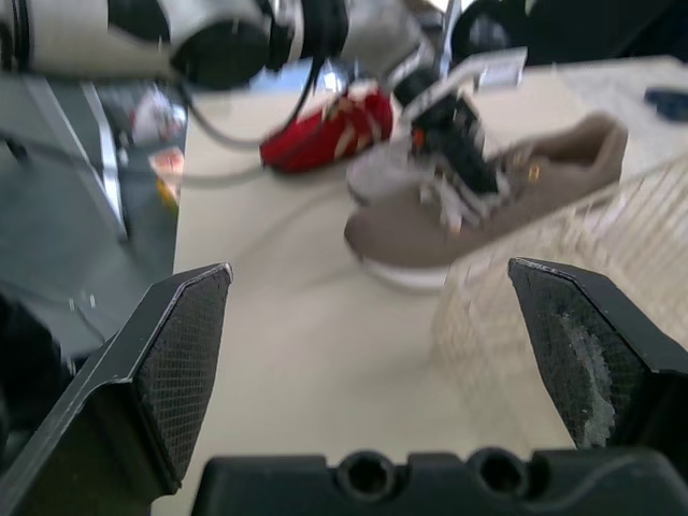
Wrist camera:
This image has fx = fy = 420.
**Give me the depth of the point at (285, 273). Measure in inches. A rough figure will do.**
~15 inches

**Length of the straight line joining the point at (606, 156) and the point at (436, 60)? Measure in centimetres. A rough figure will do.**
~17 centimetres

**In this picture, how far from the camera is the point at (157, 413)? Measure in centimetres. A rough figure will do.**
~6 centimetres

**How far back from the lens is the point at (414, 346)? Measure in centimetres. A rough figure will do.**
~34 centimetres

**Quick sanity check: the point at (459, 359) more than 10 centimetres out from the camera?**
yes

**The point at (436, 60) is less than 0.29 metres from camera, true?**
no

